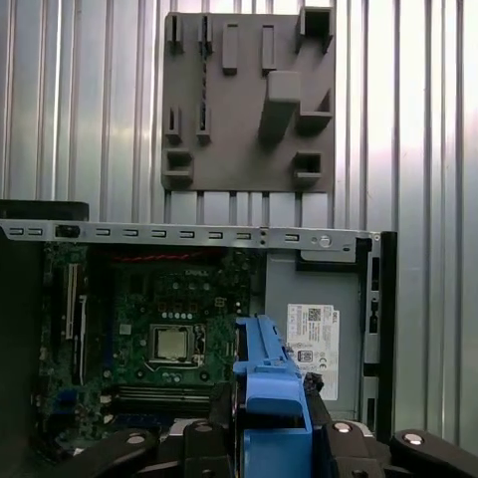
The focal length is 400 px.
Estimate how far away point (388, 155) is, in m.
0.480
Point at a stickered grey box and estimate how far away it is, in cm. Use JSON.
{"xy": [316, 330], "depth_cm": 32.0}
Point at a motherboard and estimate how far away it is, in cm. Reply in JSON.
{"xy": [162, 340], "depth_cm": 45.4}
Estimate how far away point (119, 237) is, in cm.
30.6
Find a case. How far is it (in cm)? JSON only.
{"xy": [172, 236], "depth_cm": 30.7}
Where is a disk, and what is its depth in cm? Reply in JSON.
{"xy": [266, 382], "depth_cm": 12.9}
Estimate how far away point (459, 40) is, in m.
0.484
